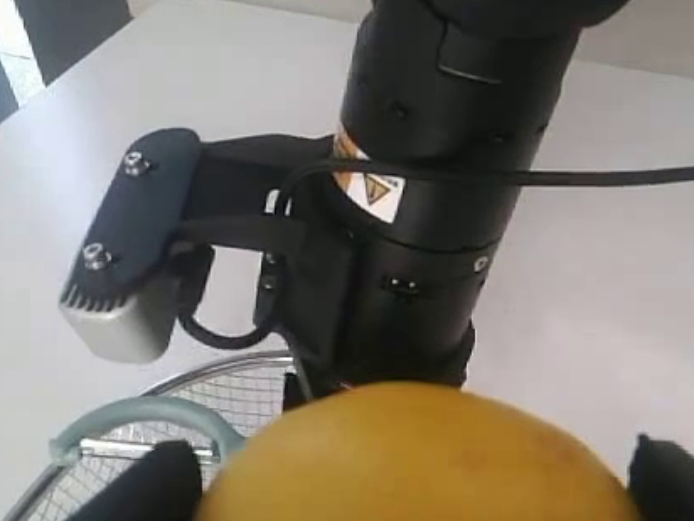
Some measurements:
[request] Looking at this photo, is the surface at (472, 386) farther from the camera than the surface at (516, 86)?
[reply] Yes
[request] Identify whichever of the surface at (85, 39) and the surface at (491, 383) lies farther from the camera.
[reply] The surface at (85, 39).
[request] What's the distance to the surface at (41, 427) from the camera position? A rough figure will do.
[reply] Estimated at 43 cm.
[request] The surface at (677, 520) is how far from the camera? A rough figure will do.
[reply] Close to 9 cm.
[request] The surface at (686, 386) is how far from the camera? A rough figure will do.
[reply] 42 cm.
